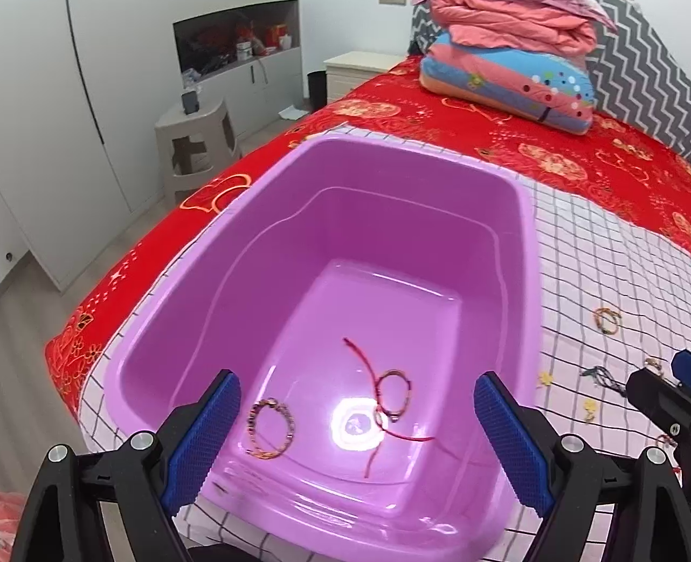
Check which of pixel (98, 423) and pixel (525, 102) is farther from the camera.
pixel (525, 102)
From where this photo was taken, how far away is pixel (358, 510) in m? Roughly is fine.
0.27
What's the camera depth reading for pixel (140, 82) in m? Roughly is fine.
1.08
